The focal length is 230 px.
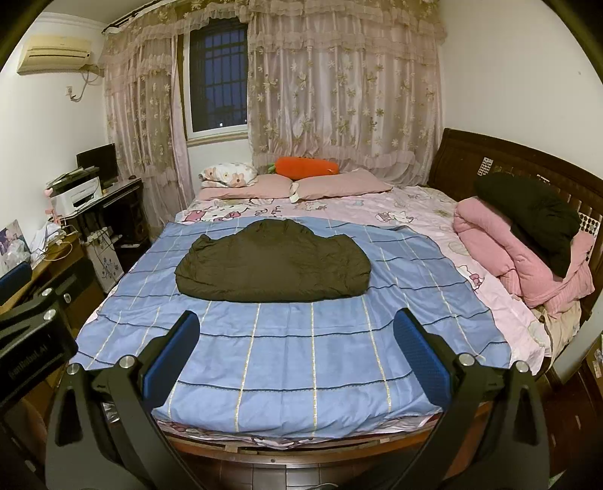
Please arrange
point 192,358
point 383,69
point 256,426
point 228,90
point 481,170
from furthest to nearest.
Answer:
point 228,90 > point 383,69 > point 481,170 > point 192,358 > point 256,426

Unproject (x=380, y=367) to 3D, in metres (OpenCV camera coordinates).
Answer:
(0.187, 0.277, 0.456)

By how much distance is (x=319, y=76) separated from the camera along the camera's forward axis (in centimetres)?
143.4

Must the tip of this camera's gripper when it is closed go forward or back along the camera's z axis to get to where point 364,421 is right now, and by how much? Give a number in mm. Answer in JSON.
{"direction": "forward", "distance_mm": 232}

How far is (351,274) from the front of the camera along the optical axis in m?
0.693

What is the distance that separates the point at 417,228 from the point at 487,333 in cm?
67.5

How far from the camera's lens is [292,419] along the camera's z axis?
36.2 centimetres

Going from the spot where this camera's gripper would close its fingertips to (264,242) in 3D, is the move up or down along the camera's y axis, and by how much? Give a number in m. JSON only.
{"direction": "up", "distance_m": 0.049}

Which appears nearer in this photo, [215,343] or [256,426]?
[256,426]

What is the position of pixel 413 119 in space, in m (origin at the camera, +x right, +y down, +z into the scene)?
(0.976, -1.075, 1.592)

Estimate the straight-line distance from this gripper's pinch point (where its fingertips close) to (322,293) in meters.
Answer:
0.539

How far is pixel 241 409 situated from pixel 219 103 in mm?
2079

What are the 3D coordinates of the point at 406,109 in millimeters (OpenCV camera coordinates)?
(901, -1141, 1554)

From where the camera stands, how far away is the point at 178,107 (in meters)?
1.498

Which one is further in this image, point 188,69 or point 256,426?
point 188,69

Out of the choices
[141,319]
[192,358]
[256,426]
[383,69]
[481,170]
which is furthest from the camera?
[383,69]

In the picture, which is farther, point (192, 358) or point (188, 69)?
point (188, 69)

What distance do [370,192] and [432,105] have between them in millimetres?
1079

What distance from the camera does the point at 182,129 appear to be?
63.19 inches

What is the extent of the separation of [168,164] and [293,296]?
5.512 feet

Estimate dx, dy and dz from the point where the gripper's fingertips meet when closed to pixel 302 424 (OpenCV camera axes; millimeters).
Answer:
(6, 312, 227)

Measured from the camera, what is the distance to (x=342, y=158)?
5.852ft

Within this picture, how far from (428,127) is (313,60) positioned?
1.114 metres

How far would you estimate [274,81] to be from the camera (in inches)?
56.96

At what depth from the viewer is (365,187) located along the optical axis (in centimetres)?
157.5

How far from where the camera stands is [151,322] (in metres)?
0.566

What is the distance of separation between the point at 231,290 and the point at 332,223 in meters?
0.648
